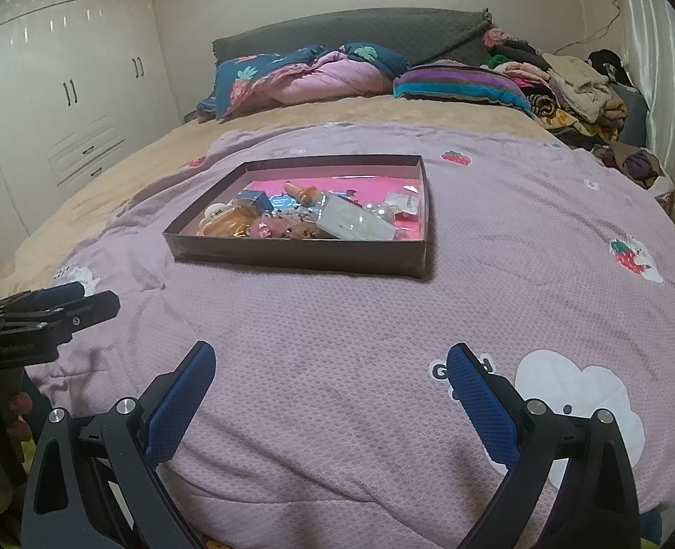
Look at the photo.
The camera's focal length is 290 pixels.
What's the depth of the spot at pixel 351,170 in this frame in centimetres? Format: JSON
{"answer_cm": 43}
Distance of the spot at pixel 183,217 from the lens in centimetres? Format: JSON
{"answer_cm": 34}
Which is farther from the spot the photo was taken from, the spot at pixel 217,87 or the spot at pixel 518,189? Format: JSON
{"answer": "spot at pixel 217,87"}
